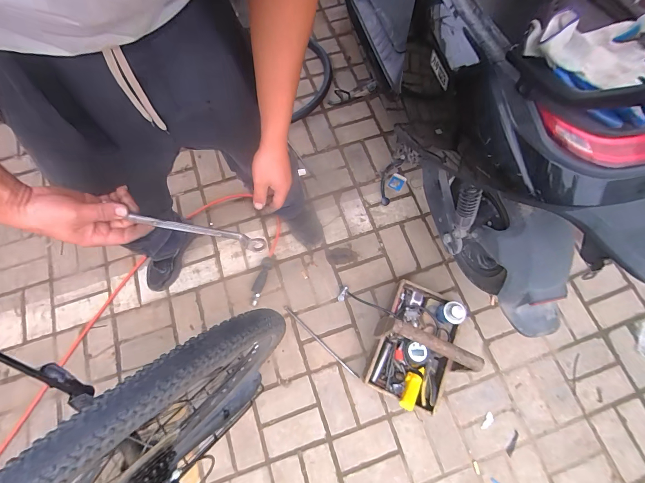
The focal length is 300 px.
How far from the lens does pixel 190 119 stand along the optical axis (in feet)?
1.755

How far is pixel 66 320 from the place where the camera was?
1.054 meters

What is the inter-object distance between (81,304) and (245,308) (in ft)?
1.887

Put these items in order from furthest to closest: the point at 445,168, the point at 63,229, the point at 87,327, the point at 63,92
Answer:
the point at 87,327
the point at 445,168
the point at 63,92
the point at 63,229

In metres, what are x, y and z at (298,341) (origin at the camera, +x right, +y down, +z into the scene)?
(-0.081, 0.339, 1.032)

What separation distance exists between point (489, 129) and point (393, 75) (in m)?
0.479

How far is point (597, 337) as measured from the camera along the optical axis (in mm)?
1049

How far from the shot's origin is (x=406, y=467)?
0.920m

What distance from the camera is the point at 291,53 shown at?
0.409 m

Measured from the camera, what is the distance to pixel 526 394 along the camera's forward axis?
98.0 cm

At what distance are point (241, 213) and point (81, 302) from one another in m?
0.635

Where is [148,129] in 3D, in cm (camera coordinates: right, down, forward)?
(-29.6, -19.1, 51.8)

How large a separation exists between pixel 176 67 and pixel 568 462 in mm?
1408

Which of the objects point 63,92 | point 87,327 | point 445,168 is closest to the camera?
point 63,92

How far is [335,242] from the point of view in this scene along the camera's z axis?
1152 millimetres

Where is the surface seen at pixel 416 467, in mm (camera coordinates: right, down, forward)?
(282, 681, 918)

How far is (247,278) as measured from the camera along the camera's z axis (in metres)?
1.099

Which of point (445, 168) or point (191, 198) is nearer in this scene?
point (445, 168)

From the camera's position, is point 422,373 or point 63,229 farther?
point 422,373

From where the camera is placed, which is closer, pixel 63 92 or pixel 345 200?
pixel 63 92

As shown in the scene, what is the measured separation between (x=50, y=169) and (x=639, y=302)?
68.01 inches

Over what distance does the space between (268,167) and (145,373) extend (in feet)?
1.051

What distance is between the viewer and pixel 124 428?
0.952 ft
